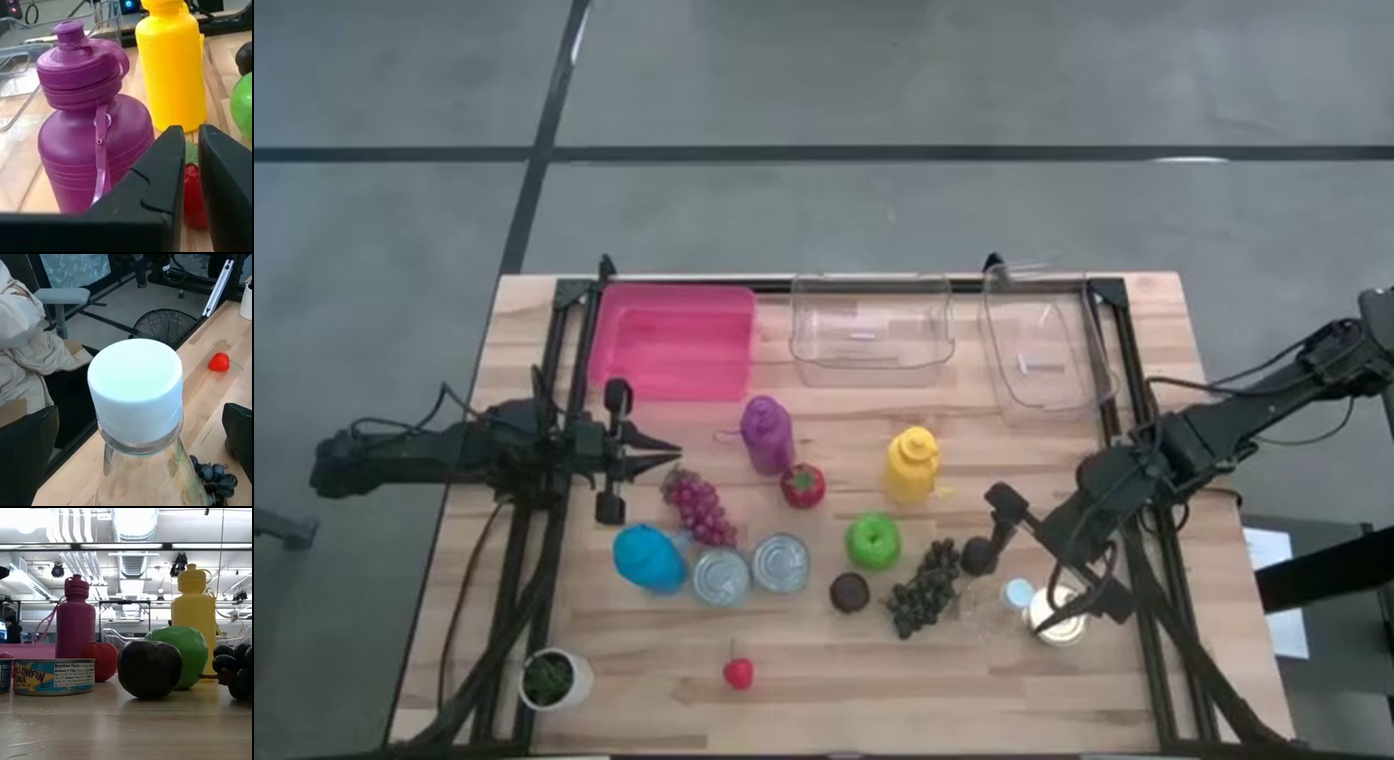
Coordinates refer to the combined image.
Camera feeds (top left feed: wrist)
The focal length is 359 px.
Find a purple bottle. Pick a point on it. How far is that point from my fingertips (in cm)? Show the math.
Where the fingertips would meet: at (192, 137), depth ~ 11.0 cm
Purple bottle: at (92, 133), depth ~ 19.7 cm
Forward = object depth - fingertip depth = 19.7 - 11.0 = 8.7 cm
Right of the fingertips ~ -4.7 cm
Down from the fingertips ~ 1.3 cm
Straight-line distance = sqrt(forward**2 + right**2 + down**2) = sqrt(8.7**2 + (-4.7)**2 + 1.3**2) = 10.0 cm
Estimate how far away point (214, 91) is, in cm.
52.9
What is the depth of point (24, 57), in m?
0.647
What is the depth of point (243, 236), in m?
0.068
